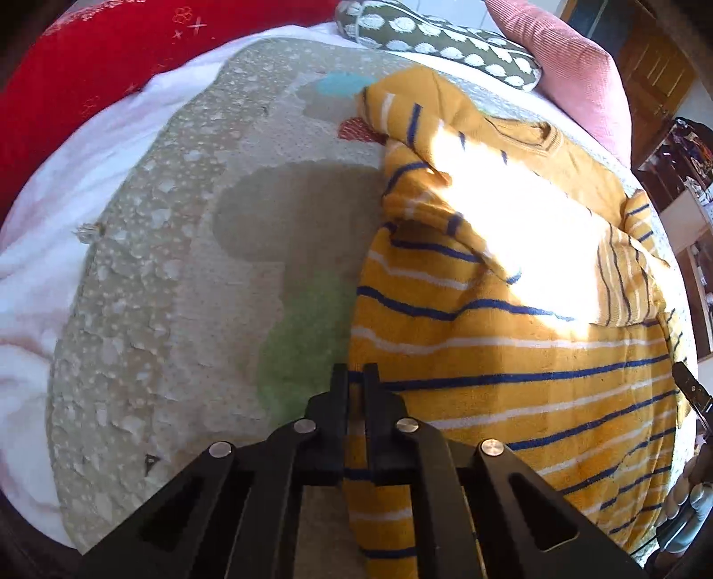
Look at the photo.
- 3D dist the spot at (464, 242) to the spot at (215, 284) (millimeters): 138
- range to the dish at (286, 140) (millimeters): can't see any dish
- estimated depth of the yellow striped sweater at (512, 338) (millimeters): 131
